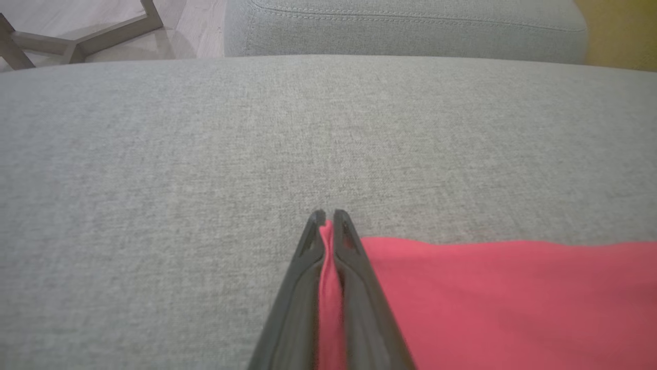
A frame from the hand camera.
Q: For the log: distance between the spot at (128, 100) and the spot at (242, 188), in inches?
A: approximately 4in
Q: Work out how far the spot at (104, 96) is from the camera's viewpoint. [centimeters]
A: approximately 14cm
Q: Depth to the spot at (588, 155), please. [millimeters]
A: approximately 130mm
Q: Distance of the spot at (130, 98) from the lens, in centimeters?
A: approximately 14cm
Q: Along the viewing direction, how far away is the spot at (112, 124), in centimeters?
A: approximately 13cm
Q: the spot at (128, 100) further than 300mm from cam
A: no
